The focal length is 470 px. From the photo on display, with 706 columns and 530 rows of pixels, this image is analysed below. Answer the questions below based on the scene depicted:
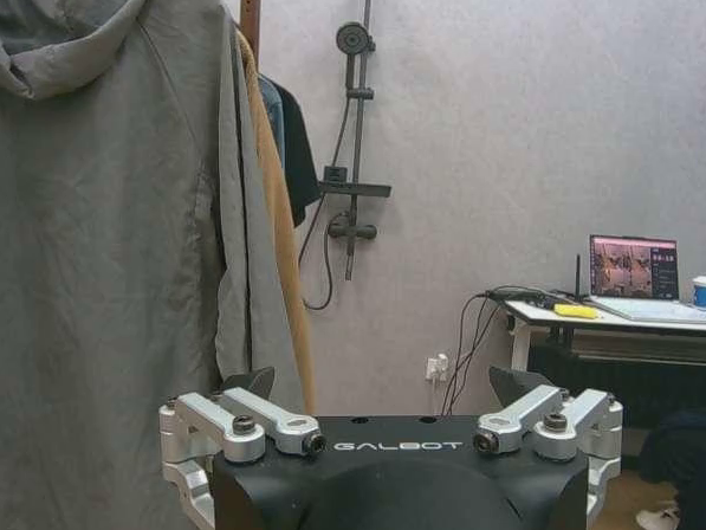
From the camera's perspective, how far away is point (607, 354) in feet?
4.727

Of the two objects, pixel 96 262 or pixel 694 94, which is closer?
pixel 96 262

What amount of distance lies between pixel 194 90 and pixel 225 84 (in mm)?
30

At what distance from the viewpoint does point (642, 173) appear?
6.052 ft

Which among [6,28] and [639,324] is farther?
[639,324]

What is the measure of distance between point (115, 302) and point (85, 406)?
107mm

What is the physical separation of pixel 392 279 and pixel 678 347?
1.010 meters

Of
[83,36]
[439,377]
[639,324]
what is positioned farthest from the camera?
[439,377]

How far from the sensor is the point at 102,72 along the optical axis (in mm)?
440

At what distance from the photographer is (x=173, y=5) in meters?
0.441

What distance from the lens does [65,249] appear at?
45.2cm

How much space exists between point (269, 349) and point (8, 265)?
10.54 inches

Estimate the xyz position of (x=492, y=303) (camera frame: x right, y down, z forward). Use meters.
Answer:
(0.566, 0.157, 1.879)

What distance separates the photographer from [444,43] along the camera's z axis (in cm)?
180.6

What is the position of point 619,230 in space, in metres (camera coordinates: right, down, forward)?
(1.083, -0.142, 1.871)

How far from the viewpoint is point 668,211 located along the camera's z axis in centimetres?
185.9

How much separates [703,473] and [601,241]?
80.9 centimetres

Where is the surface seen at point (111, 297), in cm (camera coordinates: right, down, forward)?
(-23.5, 3.2, 45.5)

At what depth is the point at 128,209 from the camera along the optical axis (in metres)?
0.454

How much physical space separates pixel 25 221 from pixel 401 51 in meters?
1.653

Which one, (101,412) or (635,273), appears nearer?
(101,412)

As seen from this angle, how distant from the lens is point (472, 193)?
186.5 cm

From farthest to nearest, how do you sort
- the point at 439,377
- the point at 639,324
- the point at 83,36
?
the point at 439,377 > the point at 639,324 > the point at 83,36
